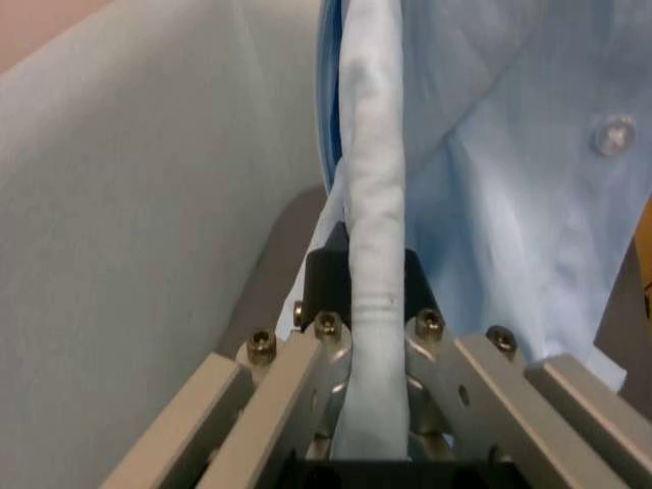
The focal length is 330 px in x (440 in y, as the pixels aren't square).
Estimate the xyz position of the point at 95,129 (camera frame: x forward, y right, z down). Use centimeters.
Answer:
(41.5, -28.9, -11.0)

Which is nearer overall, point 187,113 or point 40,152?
point 40,152

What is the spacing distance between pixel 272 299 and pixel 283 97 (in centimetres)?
30.2

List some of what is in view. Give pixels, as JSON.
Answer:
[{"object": "button", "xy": [614, 136]}]

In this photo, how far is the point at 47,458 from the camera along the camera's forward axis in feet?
1.230

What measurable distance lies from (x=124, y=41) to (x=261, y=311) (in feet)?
1.204

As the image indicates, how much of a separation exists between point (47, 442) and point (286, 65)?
553 mm

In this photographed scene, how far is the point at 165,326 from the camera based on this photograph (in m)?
0.508

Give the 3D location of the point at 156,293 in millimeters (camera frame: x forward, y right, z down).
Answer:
(494, -251, 54)

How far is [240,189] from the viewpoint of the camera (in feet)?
2.104

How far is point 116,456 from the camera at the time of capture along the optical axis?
440mm

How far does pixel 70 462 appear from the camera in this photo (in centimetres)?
39.4

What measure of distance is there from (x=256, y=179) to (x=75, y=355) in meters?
0.381

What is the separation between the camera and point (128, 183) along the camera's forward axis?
0.452 metres

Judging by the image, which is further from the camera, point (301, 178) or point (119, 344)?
point (301, 178)

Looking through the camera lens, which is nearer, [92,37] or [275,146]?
[92,37]

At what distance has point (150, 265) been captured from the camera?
48.4cm

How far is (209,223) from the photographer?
577 millimetres
